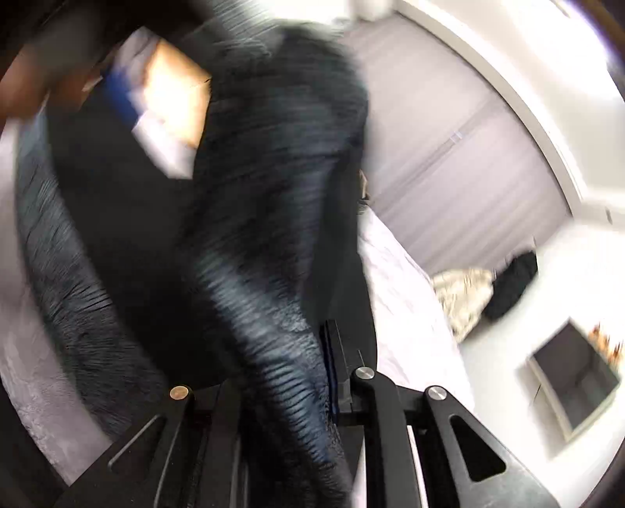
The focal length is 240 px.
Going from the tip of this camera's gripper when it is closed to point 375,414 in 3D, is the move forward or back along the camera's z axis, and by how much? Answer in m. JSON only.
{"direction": "back", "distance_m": 0.072}

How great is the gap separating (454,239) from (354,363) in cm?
210.4

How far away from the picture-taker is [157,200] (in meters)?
0.220

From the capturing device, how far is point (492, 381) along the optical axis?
110.3cm

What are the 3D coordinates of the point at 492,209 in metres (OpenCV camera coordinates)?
(1.586, -0.478, 1.548)

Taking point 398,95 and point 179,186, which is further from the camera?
point 398,95

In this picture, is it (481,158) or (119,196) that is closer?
(119,196)

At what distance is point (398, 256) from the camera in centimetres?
129.1

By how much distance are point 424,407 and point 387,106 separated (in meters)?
2.133

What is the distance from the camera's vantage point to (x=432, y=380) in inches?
19.18

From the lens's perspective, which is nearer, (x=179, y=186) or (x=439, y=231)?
(x=179, y=186)

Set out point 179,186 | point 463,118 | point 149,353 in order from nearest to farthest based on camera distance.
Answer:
point 149,353, point 179,186, point 463,118

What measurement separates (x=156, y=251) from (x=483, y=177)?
218.1cm

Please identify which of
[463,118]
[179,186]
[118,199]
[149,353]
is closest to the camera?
[149,353]

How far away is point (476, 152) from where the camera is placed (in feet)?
4.710

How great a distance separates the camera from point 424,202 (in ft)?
5.737

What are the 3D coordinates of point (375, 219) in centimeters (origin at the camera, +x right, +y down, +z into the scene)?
(46.7, -31.5, 156.6)

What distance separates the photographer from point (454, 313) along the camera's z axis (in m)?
1.683

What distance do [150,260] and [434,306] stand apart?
1.412 metres

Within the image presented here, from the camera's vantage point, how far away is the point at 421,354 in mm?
549

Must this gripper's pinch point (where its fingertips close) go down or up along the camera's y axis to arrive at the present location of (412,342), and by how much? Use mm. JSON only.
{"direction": "down", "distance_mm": 161}

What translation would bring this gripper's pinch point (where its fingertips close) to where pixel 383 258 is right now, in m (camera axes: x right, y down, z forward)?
(0.311, -0.068, 0.811)

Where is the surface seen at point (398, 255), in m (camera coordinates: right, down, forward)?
(0.529, -0.060, 1.313)

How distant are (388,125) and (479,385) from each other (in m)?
2.086

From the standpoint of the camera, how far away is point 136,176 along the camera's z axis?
0.212m

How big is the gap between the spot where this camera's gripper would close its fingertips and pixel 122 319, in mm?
134

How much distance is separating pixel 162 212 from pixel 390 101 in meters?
2.052
